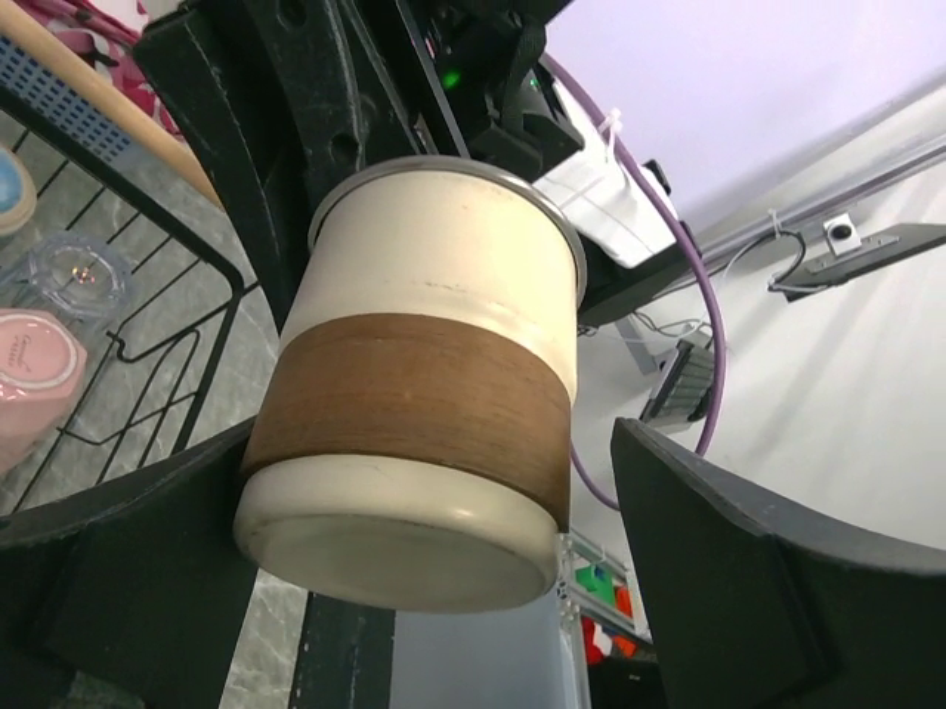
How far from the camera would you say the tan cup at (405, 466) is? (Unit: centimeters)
roughly 9.4 cm

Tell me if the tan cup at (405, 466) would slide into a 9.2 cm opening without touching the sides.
yes

